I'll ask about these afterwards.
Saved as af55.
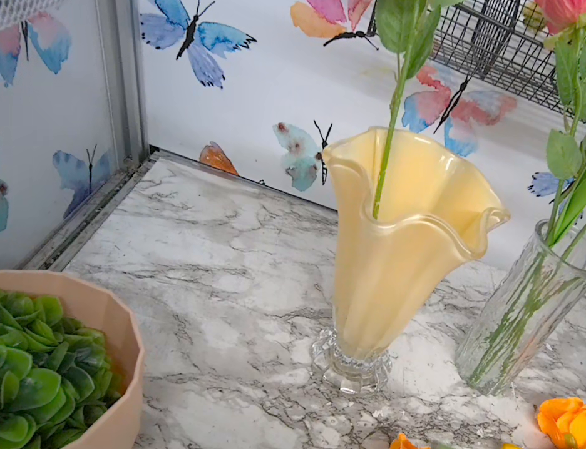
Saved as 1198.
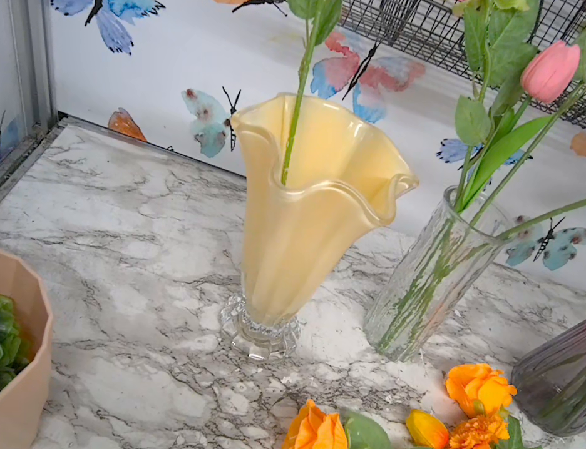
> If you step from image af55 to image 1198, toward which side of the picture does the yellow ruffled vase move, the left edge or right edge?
left edge
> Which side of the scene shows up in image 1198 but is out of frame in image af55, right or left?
right
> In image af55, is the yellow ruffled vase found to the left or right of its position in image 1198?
right
